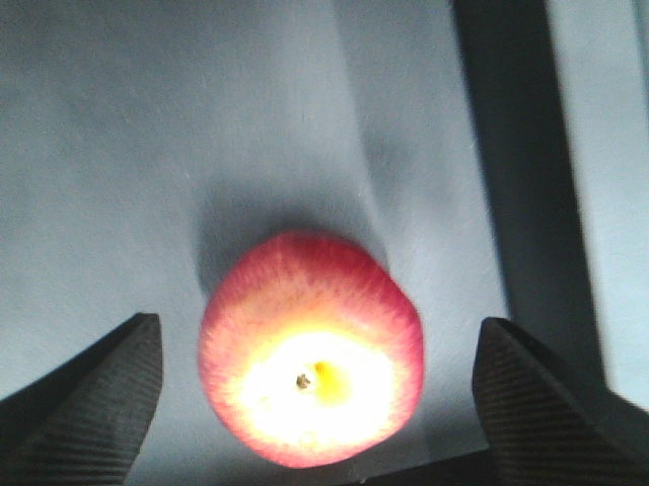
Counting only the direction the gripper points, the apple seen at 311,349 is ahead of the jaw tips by 17 millimeters.
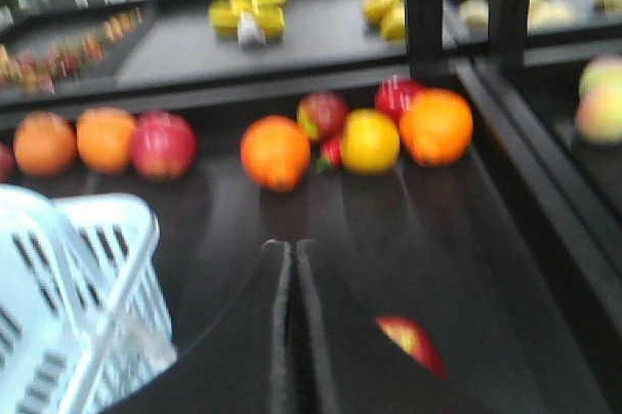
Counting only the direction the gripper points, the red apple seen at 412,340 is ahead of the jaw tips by 190 millimeters.
